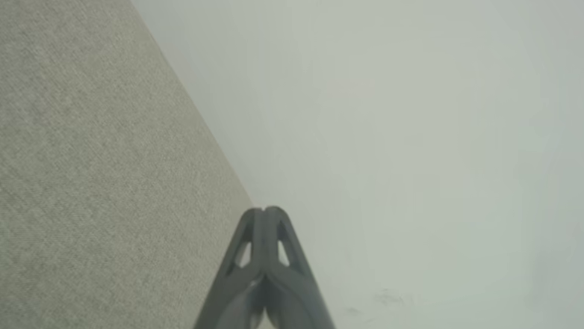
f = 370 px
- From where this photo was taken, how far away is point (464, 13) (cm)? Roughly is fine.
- I'd say 55 centimetres.
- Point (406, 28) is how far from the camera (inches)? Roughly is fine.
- About 22 inches from the camera.
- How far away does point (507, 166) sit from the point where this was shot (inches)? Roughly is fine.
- Looks like 27 inches.
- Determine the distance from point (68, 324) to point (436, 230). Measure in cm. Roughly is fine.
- Straight line: 72 centimetres.
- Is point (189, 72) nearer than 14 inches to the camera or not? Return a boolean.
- False
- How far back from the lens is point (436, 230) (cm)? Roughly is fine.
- It's 75 centimetres away.
